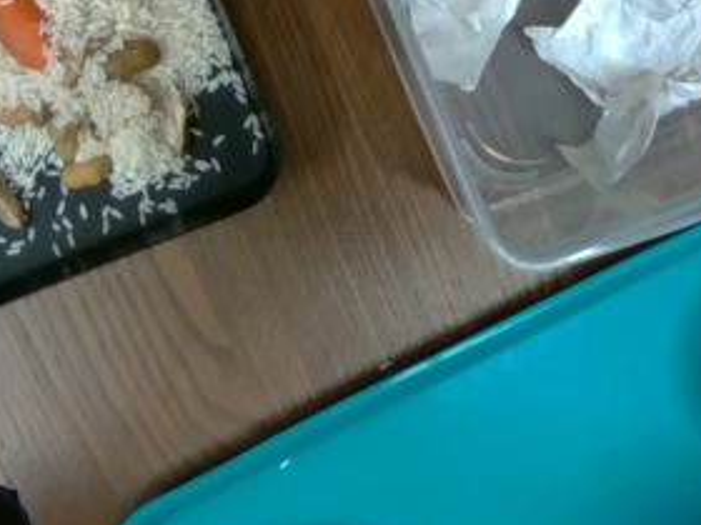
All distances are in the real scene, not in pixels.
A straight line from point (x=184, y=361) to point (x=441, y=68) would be 7.0 in long.
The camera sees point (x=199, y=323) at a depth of 15.0 in.
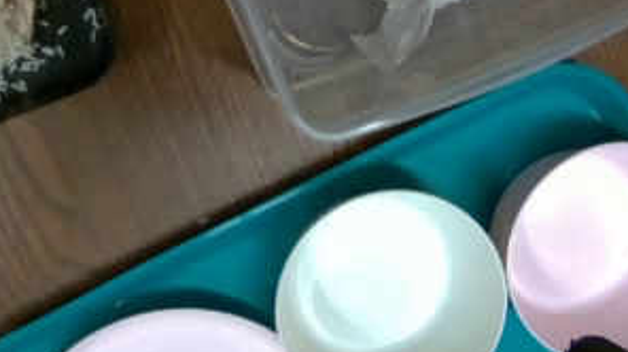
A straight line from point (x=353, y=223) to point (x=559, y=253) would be 5.2 in long.
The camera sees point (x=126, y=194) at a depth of 14.7 in.
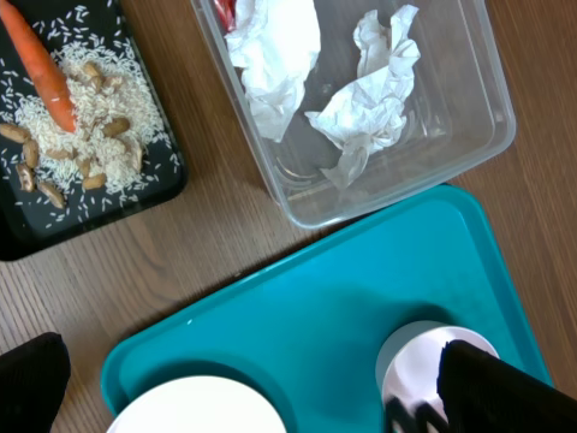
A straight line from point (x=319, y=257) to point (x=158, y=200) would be 6.5 in long.
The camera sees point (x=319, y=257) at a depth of 15.5 in.
